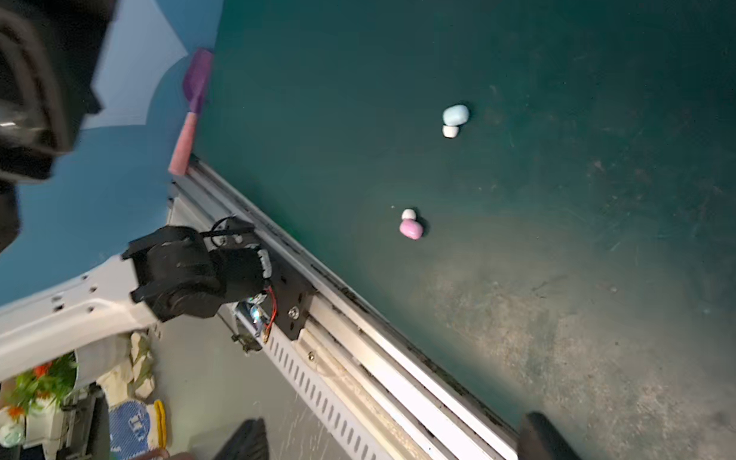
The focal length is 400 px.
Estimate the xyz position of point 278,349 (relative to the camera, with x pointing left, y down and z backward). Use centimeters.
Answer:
(11.0, 13.7, -50.7)

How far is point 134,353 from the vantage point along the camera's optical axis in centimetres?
79.8

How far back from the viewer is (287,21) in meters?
0.510

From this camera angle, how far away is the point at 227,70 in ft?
2.009

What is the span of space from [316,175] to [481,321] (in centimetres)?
24.3

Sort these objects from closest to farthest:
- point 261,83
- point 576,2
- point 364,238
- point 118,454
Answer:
point 576,2 → point 364,238 → point 261,83 → point 118,454

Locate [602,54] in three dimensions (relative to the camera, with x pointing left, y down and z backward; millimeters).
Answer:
(-162, -113, -268)

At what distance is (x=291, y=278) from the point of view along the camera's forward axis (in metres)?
0.480

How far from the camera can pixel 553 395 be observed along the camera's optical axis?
290 millimetres

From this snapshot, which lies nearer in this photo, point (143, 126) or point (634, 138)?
point (634, 138)

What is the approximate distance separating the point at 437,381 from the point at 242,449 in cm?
30.0

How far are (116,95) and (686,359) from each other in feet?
2.438

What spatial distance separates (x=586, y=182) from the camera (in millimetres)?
275

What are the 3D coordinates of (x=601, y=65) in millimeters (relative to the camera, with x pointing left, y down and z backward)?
(-161, -106, -268)

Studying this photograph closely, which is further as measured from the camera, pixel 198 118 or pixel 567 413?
pixel 198 118

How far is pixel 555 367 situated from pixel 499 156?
153mm

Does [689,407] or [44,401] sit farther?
[44,401]

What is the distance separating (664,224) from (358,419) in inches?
12.37

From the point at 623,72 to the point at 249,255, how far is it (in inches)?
16.14

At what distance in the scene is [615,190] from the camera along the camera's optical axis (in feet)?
0.863

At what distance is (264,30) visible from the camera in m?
0.547

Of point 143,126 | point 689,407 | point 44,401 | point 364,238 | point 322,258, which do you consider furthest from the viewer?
point 44,401

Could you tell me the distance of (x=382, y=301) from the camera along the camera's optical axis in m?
0.397
